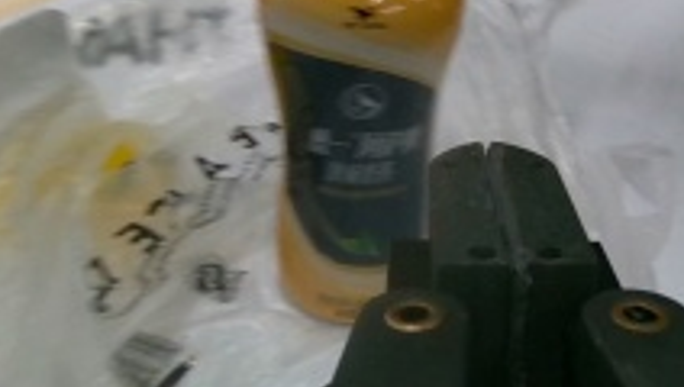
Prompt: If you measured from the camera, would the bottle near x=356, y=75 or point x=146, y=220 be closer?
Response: bottle near x=356, y=75

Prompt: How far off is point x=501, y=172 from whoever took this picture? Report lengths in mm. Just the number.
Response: 103

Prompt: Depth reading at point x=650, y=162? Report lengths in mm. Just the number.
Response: 333

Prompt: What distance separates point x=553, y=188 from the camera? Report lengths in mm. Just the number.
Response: 95

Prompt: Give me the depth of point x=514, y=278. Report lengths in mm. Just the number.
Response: 79

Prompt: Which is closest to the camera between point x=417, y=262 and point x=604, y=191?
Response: point x=417, y=262

